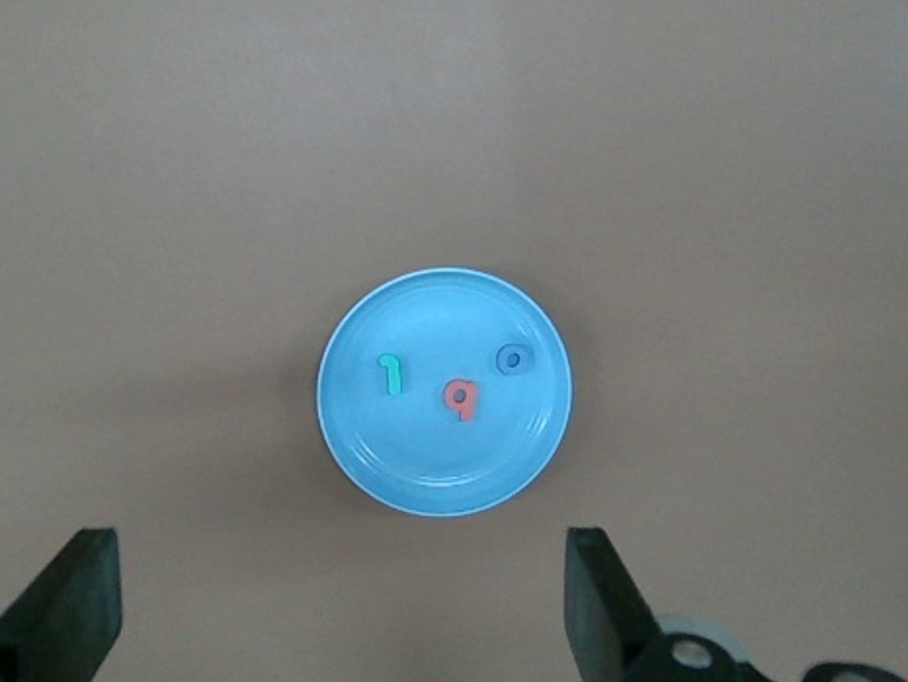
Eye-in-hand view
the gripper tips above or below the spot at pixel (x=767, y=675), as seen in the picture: Above.
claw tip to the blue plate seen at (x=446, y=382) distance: 444 millimeters.
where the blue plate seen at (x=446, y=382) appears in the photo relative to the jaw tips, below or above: Above.
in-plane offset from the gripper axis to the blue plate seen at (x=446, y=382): Right: 52 millimeters / down: 74 millimeters.
